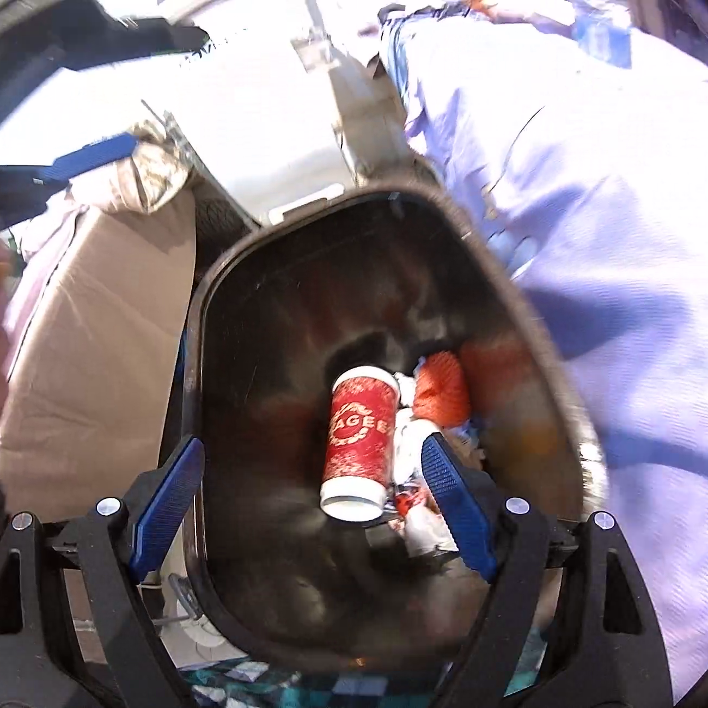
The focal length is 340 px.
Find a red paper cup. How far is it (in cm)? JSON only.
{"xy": [356, 475], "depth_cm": 29.9}
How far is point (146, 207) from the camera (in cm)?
83.9
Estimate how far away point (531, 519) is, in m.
0.064
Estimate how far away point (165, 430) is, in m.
0.928
